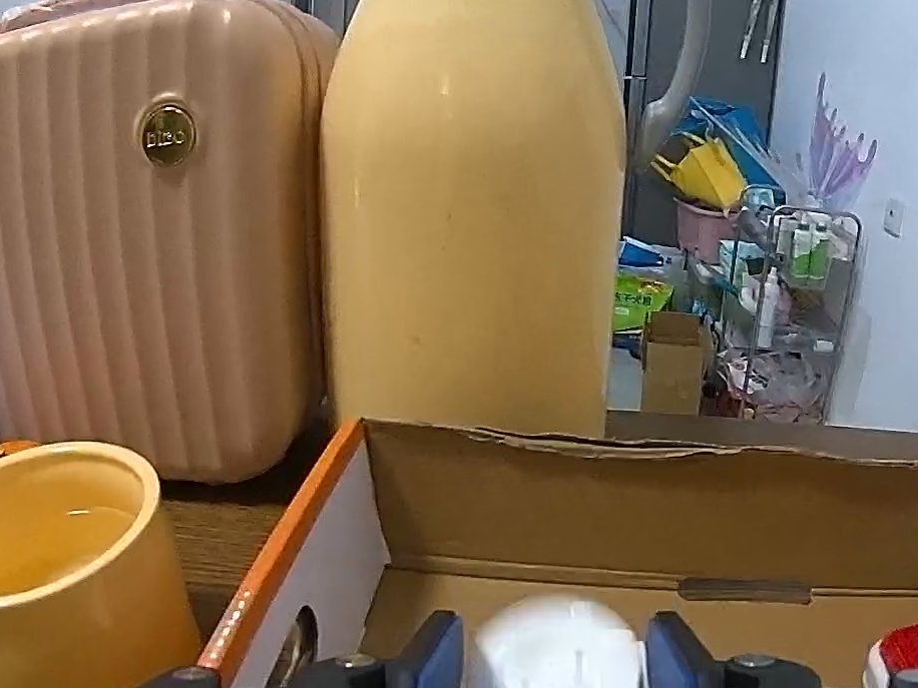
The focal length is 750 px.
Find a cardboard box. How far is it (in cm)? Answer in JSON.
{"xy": [672, 342], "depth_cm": 201.5}
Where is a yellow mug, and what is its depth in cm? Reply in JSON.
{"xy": [38, 645], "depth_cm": 16.8}
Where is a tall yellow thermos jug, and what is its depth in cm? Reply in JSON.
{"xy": [472, 130], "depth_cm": 27.0}
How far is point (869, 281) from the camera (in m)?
1.724
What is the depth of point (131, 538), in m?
0.191
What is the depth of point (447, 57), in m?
0.261
